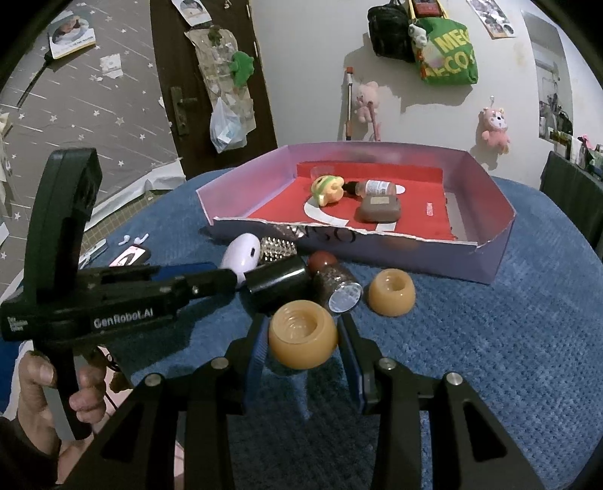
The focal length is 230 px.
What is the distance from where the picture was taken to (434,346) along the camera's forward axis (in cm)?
12.5

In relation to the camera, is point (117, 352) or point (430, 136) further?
point (430, 136)

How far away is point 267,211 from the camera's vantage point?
317 millimetres

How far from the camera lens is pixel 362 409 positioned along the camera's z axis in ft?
0.21

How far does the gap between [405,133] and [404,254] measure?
1283 mm

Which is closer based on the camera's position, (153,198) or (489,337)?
(489,337)

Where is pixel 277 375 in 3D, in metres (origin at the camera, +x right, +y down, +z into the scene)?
(-0.016, 0.072, 0.132)

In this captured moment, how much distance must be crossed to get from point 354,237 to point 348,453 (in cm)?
15.0

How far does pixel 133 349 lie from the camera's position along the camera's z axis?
6.22 inches

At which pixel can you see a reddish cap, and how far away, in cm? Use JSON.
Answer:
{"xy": [322, 260], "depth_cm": 18.0}

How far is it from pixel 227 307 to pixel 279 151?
0.968 feet

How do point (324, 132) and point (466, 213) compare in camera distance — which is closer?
point (466, 213)

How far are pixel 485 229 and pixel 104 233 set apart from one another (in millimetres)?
1020

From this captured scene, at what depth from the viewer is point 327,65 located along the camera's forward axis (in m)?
1.00

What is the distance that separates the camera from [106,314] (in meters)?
0.07

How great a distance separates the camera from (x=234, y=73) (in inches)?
37.21

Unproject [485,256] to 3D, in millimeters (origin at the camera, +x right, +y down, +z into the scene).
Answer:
(140, -4, 135)

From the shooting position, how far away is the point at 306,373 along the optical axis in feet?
0.43
